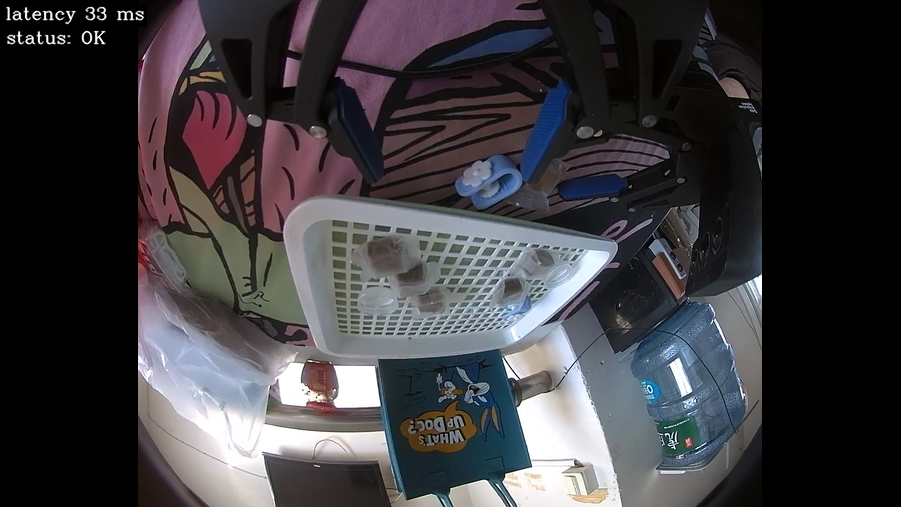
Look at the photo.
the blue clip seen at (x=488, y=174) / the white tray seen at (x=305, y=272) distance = 141 millimeters
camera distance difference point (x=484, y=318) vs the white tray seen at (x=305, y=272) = 178 millimeters
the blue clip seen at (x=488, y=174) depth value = 144 millimeters
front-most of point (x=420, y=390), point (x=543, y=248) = point (x=543, y=248)
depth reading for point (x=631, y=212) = 242 millimeters
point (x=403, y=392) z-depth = 366 millimeters
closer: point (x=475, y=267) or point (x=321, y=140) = point (x=321, y=140)
